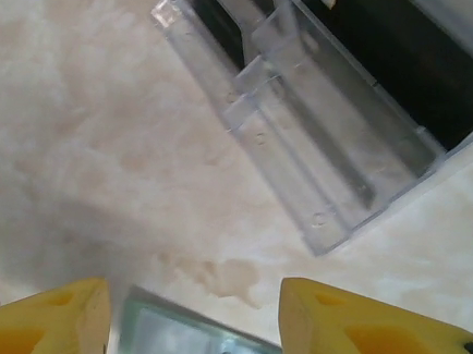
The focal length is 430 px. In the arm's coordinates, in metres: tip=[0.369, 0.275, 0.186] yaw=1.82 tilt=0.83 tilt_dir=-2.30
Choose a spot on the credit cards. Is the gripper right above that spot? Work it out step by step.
Credit cards: pixel (393, 38)
Going straight down, the gripper lands at: (356, 253)
Offset right in the picture ≈ 0.039 m
Offset up in the picture ≈ 0.077 m
Picture right, in the arm's axes = (cos(yaw), sin(yaw)) = (cos(1.82), sin(1.82)) = (-0.247, 0.969)
Picture up, in the arm's axes = (-sin(yaw), cos(yaw)) = (-0.969, -0.247)
Move = offset right * picture right + offset up * picture up = 0.039 * (-0.247, 0.969) + 0.077 * (-0.969, -0.247) = (-0.084, 0.019) m
Goal = tip + move = (0.369, 0.275) + (-0.084, 0.019) = (0.285, 0.294) m
Length of the move = sqrt((-0.084)^2 + 0.019^2) = 0.086 m
Lined up (within 0.02 m)? 0.086 >= 0.02, so no
